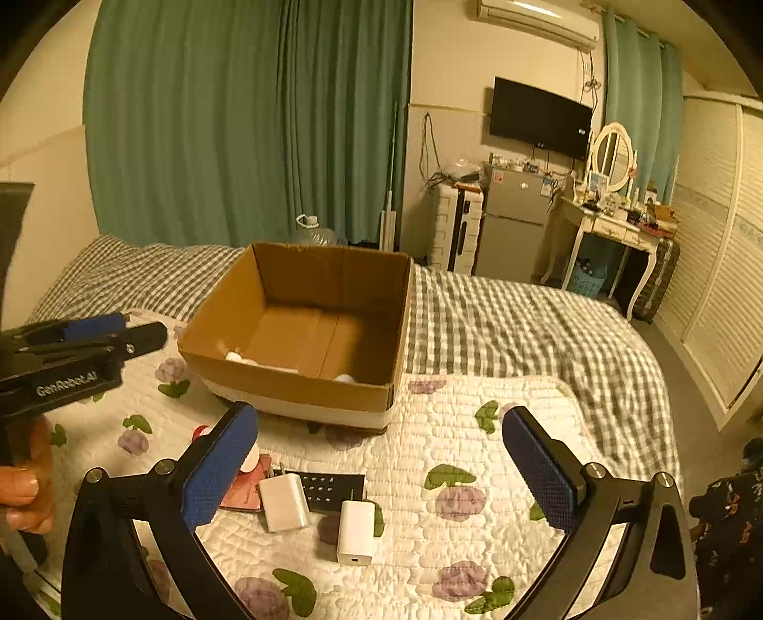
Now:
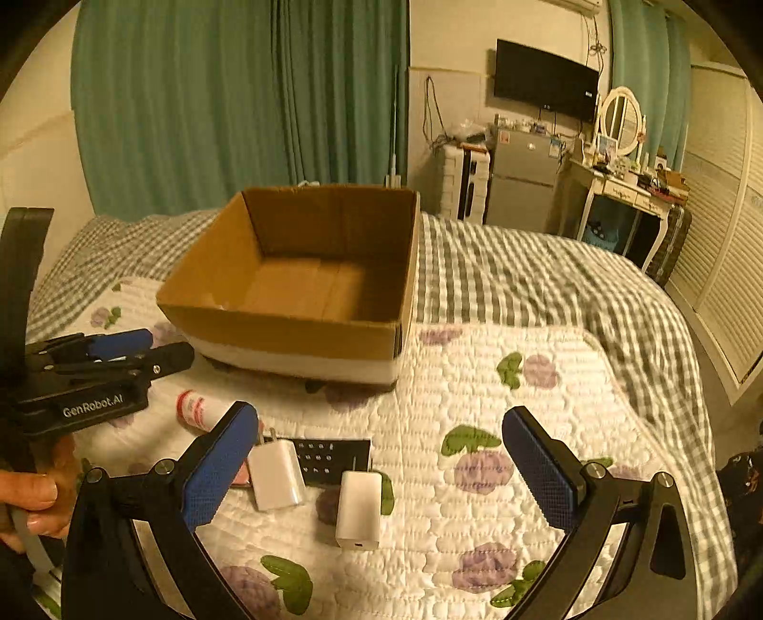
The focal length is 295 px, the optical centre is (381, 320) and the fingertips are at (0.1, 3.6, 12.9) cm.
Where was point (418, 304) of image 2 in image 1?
[408, 356]
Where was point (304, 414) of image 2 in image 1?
[306, 451]
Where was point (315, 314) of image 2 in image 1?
[317, 366]
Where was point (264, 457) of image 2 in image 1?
[274, 487]
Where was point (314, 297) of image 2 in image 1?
[314, 347]
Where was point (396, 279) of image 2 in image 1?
[390, 339]
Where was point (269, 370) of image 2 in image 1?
[275, 412]
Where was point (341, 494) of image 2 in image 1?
[340, 519]
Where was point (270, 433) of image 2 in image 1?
[279, 467]
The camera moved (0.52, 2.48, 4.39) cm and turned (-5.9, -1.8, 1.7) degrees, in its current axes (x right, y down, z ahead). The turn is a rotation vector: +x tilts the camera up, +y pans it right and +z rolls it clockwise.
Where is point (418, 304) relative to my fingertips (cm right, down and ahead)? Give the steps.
Match in image 1: (408, 356)
Lens distortion: small
With the camera's turn undone = (408, 356) rotated by (5.9, 1.8, -1.7) degrees = (418, 325)
Shift in y = 325 - 304 = 21 px
Pixels from centre = 325 - 320 = 5 px
Depth = (focal length * move down - pixels from centre * move ahead) / shift = (295 * 2.48 - 5 * 4.39) / 21 = (731.6 - 21.95) / 21 = 709.65 / 21 = 33.8 cm
Right of the camera = (x - centre x) * depth / focal length = (418 - 381) * 33.8 / 295 = 4.2 cm
Down from the camera = (y - centre y) * depth / focal length = (304 - 320) * 33.8 / 295 = -1.8 cm
Offset = (right, down, depth) - fingertips = (4.2, -1.8, 33.8) - (0.1, 3.6, 12.9) = (4.1, -5.4, 20.9) cm
Between the fingers? no
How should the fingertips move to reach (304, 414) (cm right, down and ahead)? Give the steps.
Match in image 1: (306, 451)
Lens distortion: too large to triangulate
Depth by eye ~ 25.7 cm
Right of the camera ~ -7.2 cm
Down from the camera ~ 8.7 cm
Offset = (right, down, depth) - fingertips = (-7.2, 8.7, 25.7) - (0.1, 3.6, 12.9) = (-7.3, 5.1, 12.8) cm
Between the fingers? no
